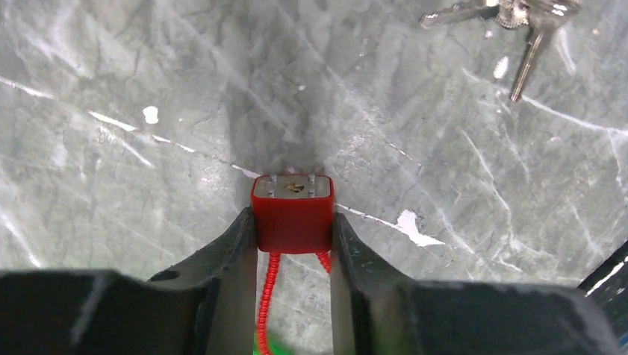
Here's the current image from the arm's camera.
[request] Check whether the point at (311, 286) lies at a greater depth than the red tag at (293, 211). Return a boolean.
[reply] True
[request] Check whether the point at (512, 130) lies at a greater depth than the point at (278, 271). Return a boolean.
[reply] False
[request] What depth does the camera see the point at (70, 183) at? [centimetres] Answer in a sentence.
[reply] In this image, the depth of the point at (70, 183) is roughly 13.7 centimetres.
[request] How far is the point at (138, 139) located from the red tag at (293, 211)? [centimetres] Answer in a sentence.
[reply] The direct distance between the point at (138, 139) and the red tag at (293, 211) works out to 7.0 centimetres.
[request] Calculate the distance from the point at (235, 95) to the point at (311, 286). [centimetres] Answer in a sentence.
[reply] The point at (311, 286) lies at a distance from the point at (235, 95) of about 10.9 centimetres.
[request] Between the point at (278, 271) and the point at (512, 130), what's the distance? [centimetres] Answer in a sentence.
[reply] The distance of the point at (278, 271) from the point at (512, 130) is about 13.2 centimetres.
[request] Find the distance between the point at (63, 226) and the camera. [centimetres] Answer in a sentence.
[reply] Along the camera's viewing axis, the point at (63, 226) is 14.6 centimetres out.
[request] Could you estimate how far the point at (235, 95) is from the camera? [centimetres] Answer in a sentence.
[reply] The point at (235, 95) sits 12.7 centimetres from the camera.
